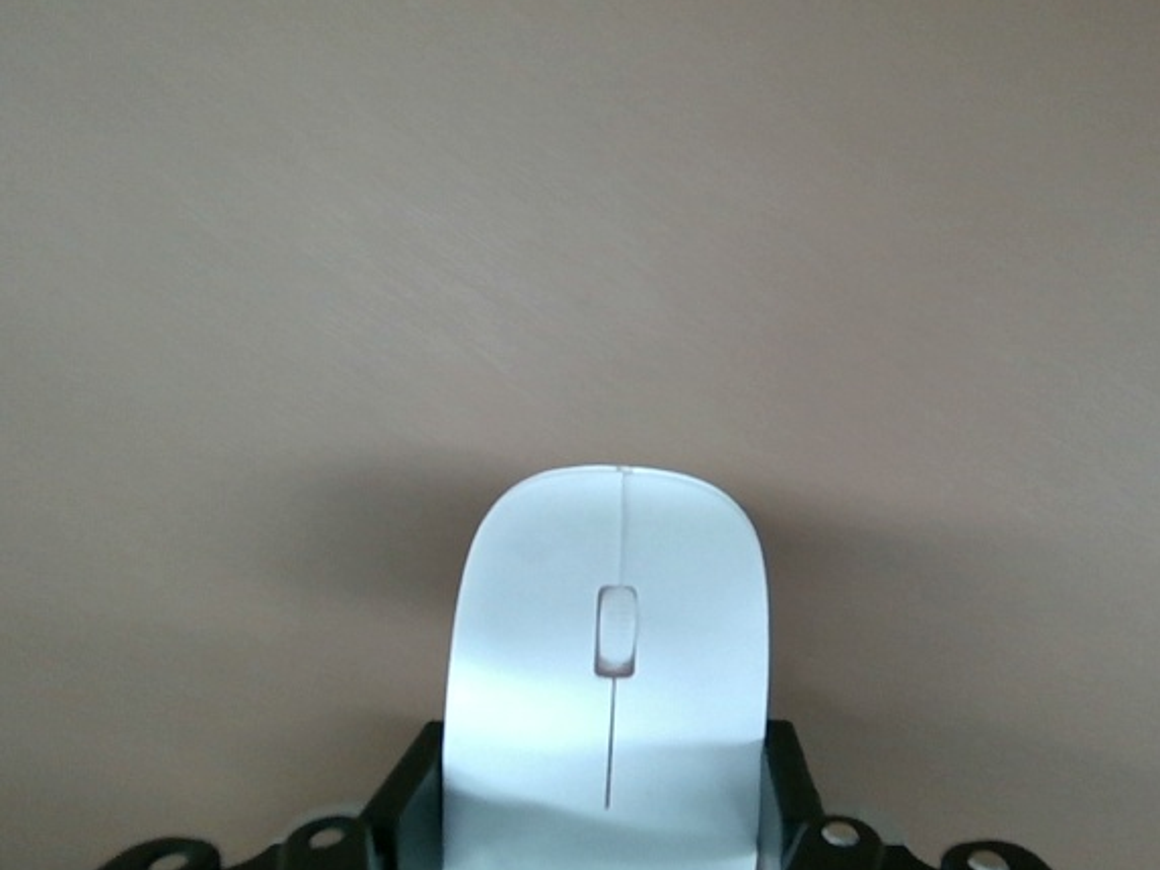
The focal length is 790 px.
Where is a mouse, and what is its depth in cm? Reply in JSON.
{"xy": [611, 635], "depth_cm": 13.4}
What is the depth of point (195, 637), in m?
0.190
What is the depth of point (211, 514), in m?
0.188
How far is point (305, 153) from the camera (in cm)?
18.3
